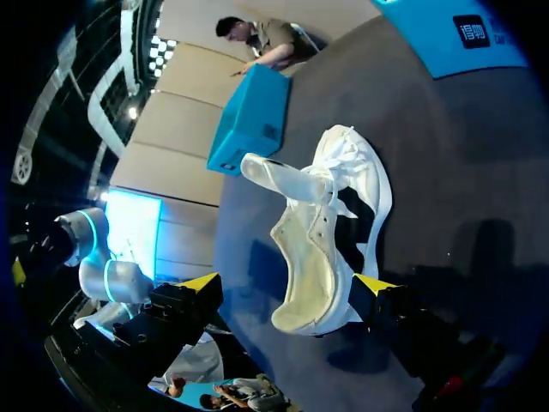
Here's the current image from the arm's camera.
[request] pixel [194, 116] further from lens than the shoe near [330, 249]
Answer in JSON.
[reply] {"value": true}
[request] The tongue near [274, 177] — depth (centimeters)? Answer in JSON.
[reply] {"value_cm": 14.0}
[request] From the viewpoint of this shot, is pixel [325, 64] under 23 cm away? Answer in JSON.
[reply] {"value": false}
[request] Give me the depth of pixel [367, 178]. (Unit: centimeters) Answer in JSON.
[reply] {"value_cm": 19.8}
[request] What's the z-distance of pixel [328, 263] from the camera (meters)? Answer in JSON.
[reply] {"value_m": 0.160}
